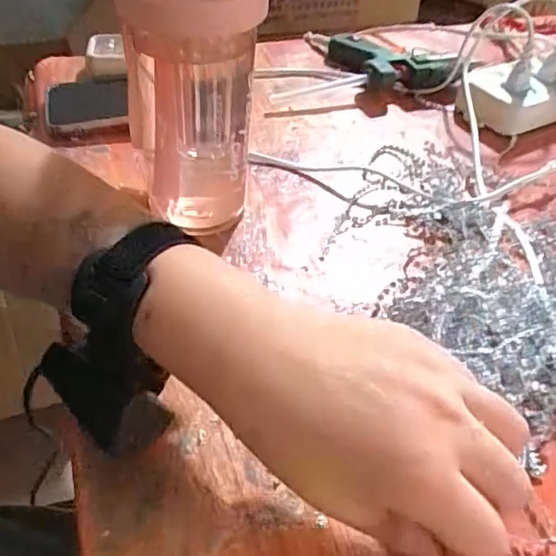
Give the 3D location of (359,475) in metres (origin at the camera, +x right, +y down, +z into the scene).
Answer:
(0.029, 0.071, 0.213)

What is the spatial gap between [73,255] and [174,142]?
0.132 m

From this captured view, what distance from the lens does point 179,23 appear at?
297 millimetres

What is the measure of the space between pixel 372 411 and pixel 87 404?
0.475 ft

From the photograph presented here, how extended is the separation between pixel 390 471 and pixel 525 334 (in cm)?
15.8

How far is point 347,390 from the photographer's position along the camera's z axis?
21.9 centimetres

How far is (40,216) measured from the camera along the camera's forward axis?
27.3 centimetres

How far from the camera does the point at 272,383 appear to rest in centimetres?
22.4

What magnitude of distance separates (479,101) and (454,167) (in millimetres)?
98

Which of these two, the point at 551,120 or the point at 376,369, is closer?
the point at 376,369

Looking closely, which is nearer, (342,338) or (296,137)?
(342,338)

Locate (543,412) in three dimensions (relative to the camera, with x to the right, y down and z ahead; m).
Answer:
(0.139, 0.070, 0.316)

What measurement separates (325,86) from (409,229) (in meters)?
0.222

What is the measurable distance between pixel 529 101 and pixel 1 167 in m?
0.447

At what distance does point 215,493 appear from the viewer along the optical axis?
27.6 cm

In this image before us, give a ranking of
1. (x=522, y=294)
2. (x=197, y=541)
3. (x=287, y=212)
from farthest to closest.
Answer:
(x=287, y=212)
(x=522, y=294)
(x=197, y=541)

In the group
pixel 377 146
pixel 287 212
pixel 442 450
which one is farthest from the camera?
pixel 377 146

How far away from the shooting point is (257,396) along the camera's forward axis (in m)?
0.224

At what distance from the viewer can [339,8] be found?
69.17 inches

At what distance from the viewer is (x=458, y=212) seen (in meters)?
0.429

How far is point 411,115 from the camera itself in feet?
1.817

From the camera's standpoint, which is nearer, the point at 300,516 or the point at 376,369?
the point at 376,369

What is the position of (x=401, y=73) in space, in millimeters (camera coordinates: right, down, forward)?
(122, -203, 569)
